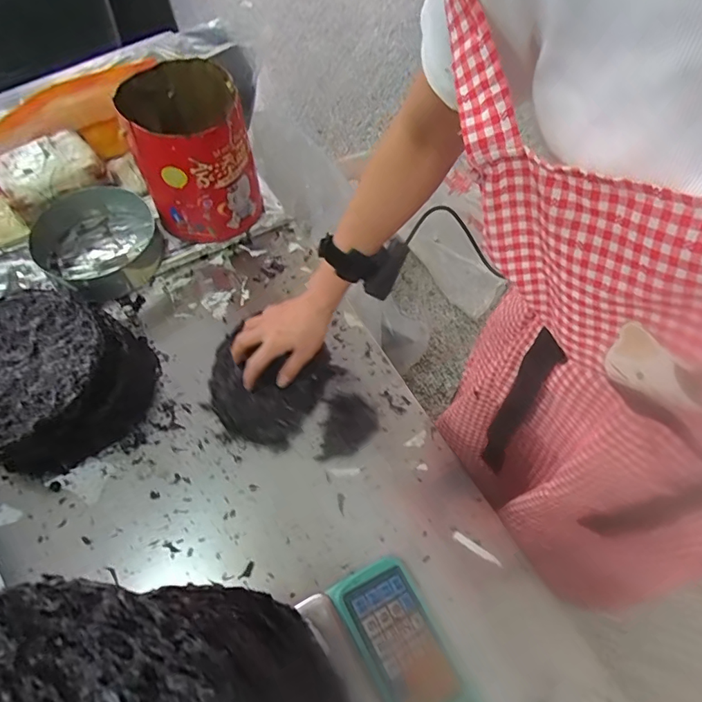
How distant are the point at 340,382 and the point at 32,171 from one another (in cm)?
55.6

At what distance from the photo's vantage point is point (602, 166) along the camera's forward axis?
0.752 feet

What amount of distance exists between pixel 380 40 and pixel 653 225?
2321 millimetres

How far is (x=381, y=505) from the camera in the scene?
1.843 feet

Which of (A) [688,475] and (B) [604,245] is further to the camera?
(A) [688,475]

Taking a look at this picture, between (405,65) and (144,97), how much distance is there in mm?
1750

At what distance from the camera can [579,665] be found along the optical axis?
0.50 metres

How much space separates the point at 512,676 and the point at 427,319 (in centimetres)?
107.0

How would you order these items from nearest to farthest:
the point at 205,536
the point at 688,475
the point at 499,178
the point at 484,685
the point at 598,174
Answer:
the point at 598,174 < the point at 499,178 < the point at 688,475 < the point at 484,685 < the point at 205,536

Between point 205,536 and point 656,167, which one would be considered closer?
point 656,167

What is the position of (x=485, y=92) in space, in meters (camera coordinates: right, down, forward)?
(0.072, -0.139, 0.263)

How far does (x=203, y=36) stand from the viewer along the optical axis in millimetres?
913

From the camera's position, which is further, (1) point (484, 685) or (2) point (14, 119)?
(2) point (14, 119)

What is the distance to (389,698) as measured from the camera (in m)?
0.40

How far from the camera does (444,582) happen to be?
20.62 inches

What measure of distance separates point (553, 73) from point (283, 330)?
1.245 feet

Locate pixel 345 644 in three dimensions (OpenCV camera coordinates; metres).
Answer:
(-0.005, 0.249, 0.412)

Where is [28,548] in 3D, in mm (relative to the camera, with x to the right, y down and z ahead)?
(-350, 215, 528)

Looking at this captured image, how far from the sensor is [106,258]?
715mm

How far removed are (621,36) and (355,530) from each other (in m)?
0.49

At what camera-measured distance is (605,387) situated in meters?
0.36

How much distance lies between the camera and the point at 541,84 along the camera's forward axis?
0.864ft

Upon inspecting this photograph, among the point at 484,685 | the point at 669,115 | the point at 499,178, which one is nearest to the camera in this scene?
the point at 669,115
